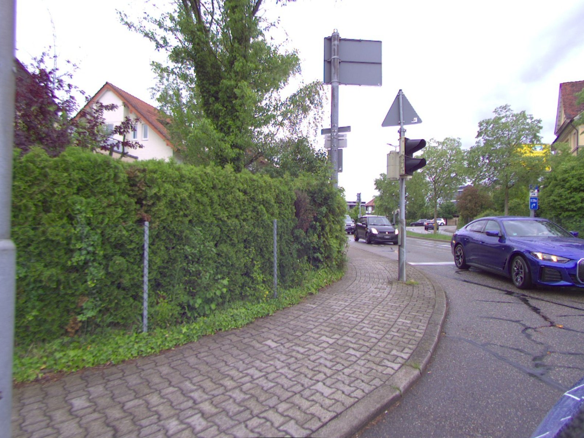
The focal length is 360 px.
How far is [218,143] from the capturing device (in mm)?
6820

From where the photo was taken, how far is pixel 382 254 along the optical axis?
13.0 m

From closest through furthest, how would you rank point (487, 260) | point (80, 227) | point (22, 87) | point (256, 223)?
1. point (22, 87)
2. point (80, 227)
3. point (256, 223)
4. point (487, 260)

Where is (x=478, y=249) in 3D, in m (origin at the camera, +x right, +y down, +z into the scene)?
(4.76, 0.75, 9.36)

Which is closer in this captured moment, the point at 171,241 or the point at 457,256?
the point at 171,241

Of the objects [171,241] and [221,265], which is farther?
[221,265]

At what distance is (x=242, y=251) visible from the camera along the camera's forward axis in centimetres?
542

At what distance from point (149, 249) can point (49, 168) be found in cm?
127

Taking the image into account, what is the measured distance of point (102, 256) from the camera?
3.76 m

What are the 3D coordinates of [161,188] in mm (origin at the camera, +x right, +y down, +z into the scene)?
(-1534, -345, 4218)

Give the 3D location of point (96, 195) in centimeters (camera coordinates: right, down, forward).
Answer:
(-204, -24, 375)

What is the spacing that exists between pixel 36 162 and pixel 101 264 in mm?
1132

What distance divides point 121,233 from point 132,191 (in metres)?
0.54

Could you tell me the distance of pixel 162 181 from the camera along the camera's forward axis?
14.0 ft

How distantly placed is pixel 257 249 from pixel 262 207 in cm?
67

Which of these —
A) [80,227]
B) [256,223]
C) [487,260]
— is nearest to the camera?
[80,227]

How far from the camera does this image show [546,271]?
6.95 meters

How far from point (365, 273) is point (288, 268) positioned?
2.47 m

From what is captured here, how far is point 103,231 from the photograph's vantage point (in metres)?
3.76

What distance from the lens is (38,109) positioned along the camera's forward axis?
15.6 ft

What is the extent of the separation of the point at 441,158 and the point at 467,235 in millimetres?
16204

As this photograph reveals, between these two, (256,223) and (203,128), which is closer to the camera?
(256,223)

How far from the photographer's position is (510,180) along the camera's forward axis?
57.7ft
